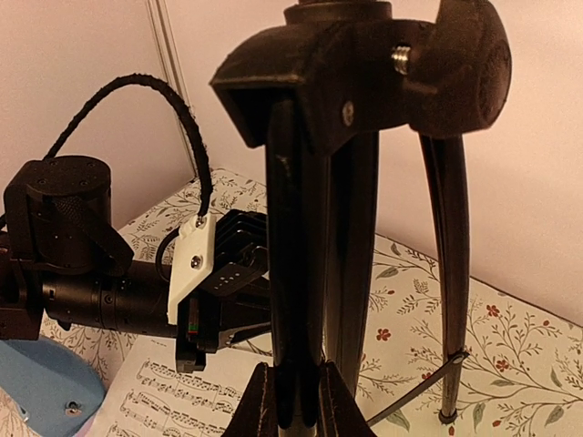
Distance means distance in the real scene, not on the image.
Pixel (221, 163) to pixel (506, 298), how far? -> around 0.60 metres
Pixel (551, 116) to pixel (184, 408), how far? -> around 0.47 metres
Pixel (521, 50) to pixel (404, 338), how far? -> around 0.32 metres
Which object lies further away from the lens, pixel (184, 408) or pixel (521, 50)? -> pixel (184, 408)
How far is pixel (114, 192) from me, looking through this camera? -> around 0.60 metres
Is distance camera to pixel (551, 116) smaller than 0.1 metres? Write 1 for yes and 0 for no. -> 0
